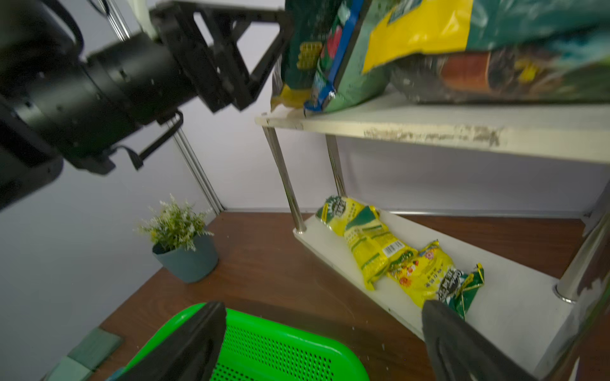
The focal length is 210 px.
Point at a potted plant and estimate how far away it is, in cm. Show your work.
Pixel: (183, 249)
Opposite edges: (156, 215), (215, 266)
Size in pixels = √((215 - 156)² + (266 - 215)²) = 78 px
True size ≈ 20.6 cm
Distance from the camera = focal length · true size / size in pixels = 210 · 20.6 / 78 = 55.5 cm
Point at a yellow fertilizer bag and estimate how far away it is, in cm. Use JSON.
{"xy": [376, 248], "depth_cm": 40.4}
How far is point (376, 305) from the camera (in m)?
0.42
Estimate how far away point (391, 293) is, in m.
0.37
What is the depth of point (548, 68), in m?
0.12
